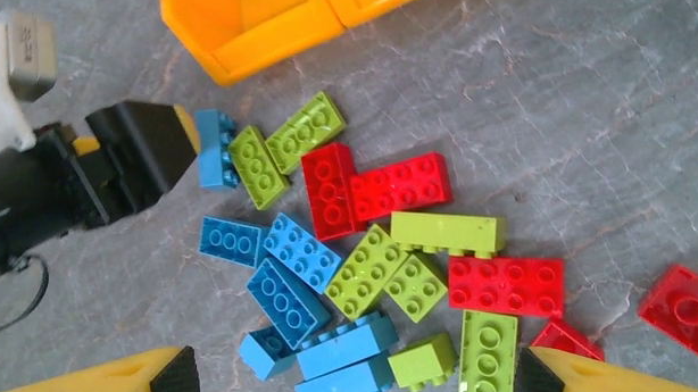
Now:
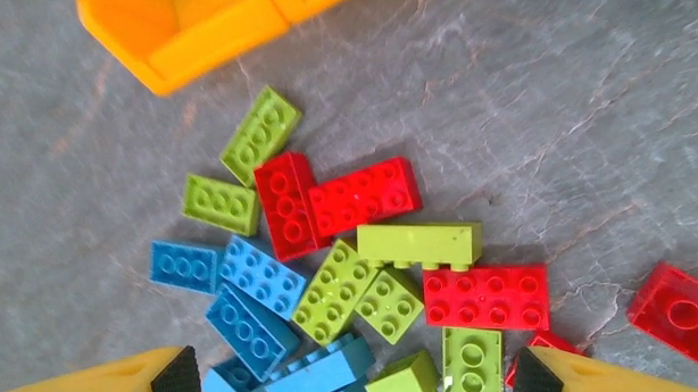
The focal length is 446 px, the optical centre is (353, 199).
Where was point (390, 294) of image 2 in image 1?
[417, 276]
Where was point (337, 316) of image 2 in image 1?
[366, 293]
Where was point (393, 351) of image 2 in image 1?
[416, 331]
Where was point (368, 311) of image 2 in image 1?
[396, 290]
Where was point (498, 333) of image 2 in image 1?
[514, 319]
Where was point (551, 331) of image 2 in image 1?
[565, 321]
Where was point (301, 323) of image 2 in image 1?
[333, 297]
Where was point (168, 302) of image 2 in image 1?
[212, 274]
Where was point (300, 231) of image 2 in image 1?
[339, 214]
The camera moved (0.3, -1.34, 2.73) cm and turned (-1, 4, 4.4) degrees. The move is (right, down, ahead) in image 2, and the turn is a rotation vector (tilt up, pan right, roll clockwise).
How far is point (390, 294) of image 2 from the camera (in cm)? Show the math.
Same point in image 1: (417, 276)
Lens distortion: small
Corrected for the turn = (417, 276) rotated by (1, -4, -4.4) degrees = (391, 264)
Parallax in y = 264 − 294 = -30 px
Pixels from centre = 264 − 199 = 65 px
Depth = (focal length × move down − pixels from centre × move ahead) / parallax = (446 × (-1.34) − 65 × 2.73) / (-30) = (-597.64 − 177.45) / (-30) = -775.09 / (-30) = 25.8 cm
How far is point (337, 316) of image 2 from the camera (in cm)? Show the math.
Same point in image 1: (366, 293)
Lens distortion: small
Corrected for the turn = (366, 293) rotated by (1, -4, -4.4) degrees = (342, 285)
Parallax in y = 285 − 316 = -31 px
Pixels from centre = 285 − 199 = 86 px
Depth = (focal length × move down − pixels from centre × move ahead) / parallax = (446 × (-1.34) − 86 × 2.73) / (-31) = (-597.64 − 234.78) / (-31) = -832.42 / (-31) = 26.9 cm
